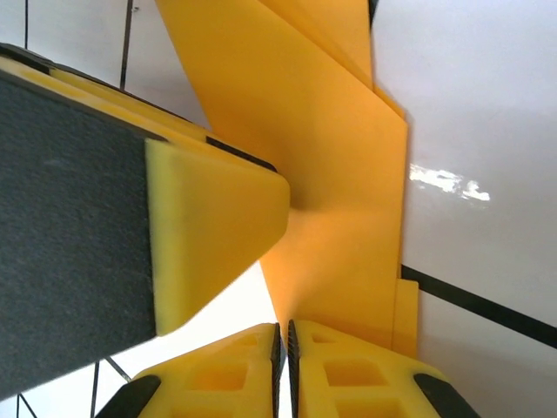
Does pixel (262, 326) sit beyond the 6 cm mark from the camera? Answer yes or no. yes
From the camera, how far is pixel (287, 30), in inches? That's 3.6 in.
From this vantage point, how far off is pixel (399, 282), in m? Its depth is about 0.081 m.
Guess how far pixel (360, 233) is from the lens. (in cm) It's about 8.5 cm away.
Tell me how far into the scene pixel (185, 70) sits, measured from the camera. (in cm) It's 11.5 cm away.
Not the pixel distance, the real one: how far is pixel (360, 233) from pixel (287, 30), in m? I get 0.057 m.
